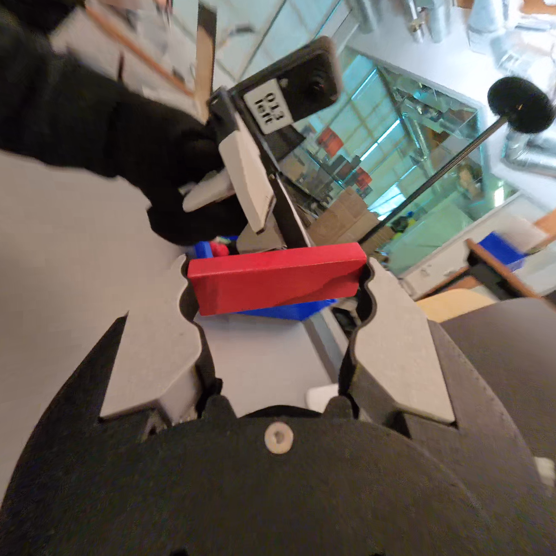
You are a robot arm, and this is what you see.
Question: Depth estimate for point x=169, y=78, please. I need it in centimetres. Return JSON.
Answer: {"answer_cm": 130.4}

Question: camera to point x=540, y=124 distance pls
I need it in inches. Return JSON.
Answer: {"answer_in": 52.6}

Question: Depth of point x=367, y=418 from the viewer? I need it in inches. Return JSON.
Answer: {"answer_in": 2.8}

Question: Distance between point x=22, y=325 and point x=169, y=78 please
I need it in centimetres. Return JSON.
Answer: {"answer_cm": 162.1}

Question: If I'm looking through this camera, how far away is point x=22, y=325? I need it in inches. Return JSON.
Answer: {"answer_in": 9.0}

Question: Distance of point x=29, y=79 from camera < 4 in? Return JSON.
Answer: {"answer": false}

